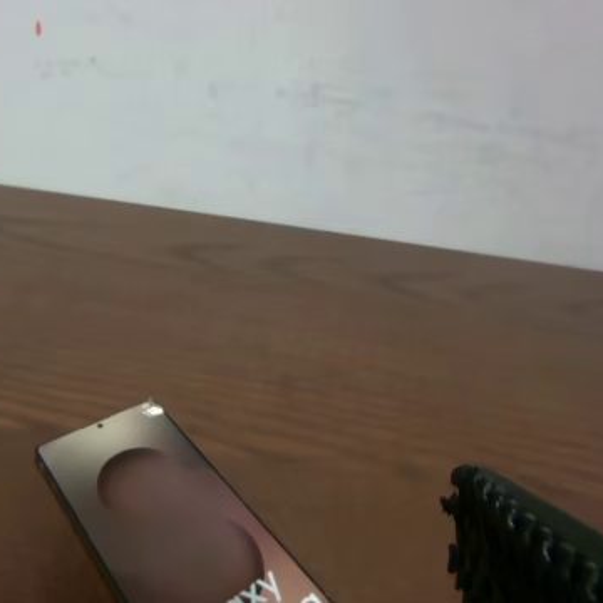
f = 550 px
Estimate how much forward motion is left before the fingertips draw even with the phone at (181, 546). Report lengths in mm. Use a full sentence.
Counting only the direction the gripper points, the phone at (181, 546) is ahead of the jaw tips by 109 millimeters.

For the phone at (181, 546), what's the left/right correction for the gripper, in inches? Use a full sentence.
I need to move sideways to line up with the phone at (181, 546), and the move is 0.7 inches left.

